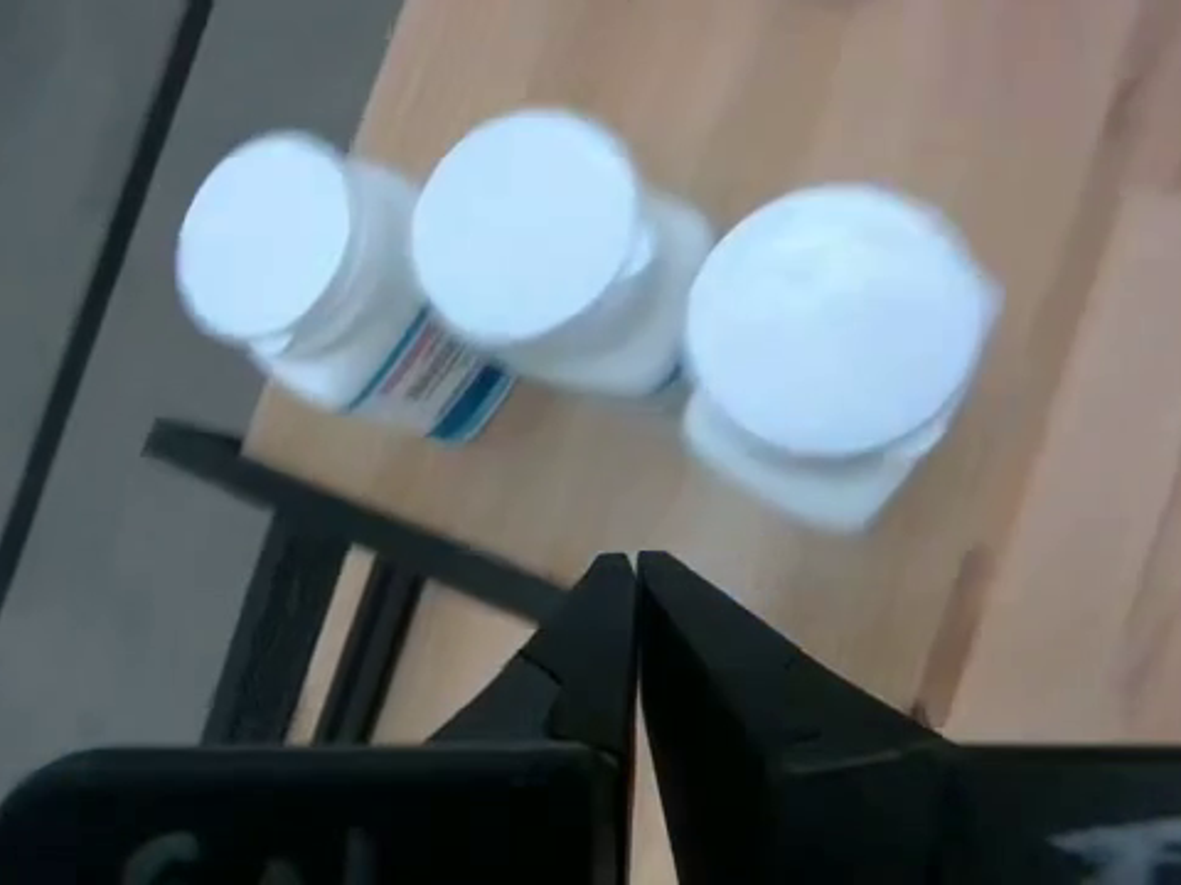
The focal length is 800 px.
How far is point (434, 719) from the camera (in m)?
0.368
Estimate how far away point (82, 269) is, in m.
1.638
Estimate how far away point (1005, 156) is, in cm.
17.7
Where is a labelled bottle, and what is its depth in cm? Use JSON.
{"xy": [557, 249], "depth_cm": 12.5}
